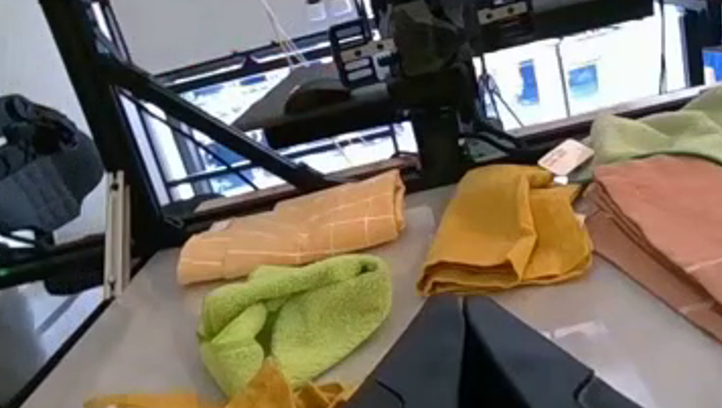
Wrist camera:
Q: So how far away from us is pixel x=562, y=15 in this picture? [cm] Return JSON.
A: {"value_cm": 106.5}
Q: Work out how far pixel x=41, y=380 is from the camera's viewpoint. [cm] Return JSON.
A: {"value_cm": 56.9}
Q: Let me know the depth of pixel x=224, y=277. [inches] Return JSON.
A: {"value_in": 26.0}
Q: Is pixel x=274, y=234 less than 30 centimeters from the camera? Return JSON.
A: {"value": false}
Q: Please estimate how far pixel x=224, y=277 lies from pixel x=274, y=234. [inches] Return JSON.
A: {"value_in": 2.6}
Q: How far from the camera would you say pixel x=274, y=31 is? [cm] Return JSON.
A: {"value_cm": 344.4}
